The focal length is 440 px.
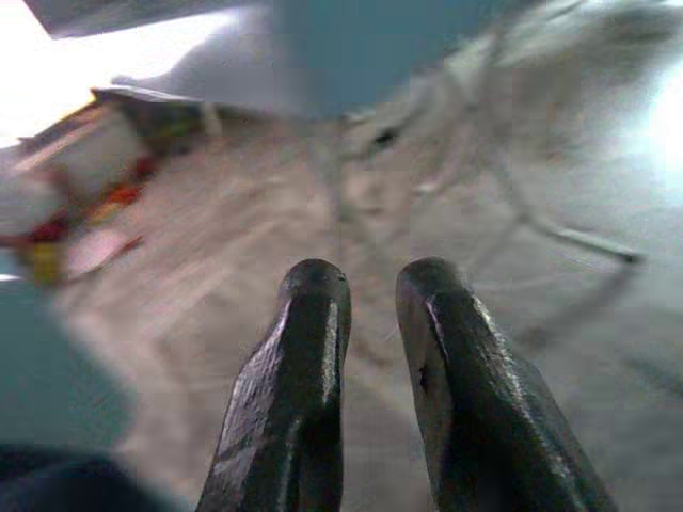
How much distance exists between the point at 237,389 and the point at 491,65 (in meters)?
0.812

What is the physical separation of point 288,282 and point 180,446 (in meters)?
0.965

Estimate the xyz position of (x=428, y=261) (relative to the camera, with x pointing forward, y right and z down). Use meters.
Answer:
(0.100, 0.019, 0.001)

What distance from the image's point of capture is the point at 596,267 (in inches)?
36.25

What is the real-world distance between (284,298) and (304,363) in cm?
2.1

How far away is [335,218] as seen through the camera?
69.1 cm

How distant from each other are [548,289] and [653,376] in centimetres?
23.8

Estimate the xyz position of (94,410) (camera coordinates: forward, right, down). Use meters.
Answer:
(0.421, -0.245, 0.150)

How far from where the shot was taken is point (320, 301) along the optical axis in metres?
0.078

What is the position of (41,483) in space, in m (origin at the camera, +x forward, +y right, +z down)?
(0.201, -0.141, 0.105)

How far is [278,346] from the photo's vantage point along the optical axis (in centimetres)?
6.8

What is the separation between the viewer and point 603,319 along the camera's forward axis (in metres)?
0.846

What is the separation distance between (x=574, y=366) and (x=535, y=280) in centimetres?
20.4

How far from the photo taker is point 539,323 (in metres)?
0.873

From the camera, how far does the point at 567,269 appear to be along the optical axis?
36.91 inches

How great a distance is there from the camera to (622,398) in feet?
2.549

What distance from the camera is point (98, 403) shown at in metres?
0.424

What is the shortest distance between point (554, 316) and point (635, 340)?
14.4 centimetres
